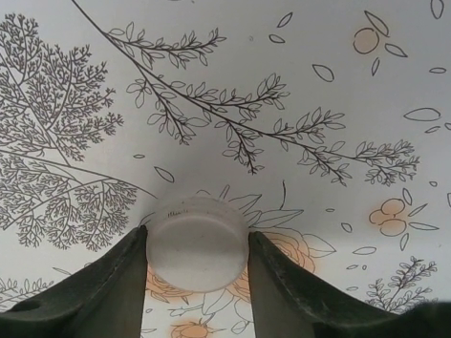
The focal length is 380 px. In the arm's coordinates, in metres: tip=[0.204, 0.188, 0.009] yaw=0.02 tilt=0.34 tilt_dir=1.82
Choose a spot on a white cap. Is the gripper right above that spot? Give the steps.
White cap: pixel (197, 234)
Spot straight below the gripper: (198, 237)
Offset right in the image ≈ 0.001 m
Offset up in the image ≈ 0.009 m
Image right, in the arm's axes = (cos(yaw), sin(yaw)) = (cos(0.02), sin(0.02)) = (1.000, 0.020)
Image up, in the arm's axes = (-sin(yaw), cos(yaw)) = (-0.020, 1.000)
Move = offset right × image right + offset up × image up = 0.001 × (1.000, 0.020) + 0.009 × (-0.020, 1.000) = (0.001, 0.009) m
Goal = tip + move = (0.204, 0.188) + (0.001, 0.009) = (0.205, 0.197) m
Length of the move = √(0.001² + 0.009²) = 0.009 m
Lined up (within 0.02 m)? 0.009 < 0.02, so yes
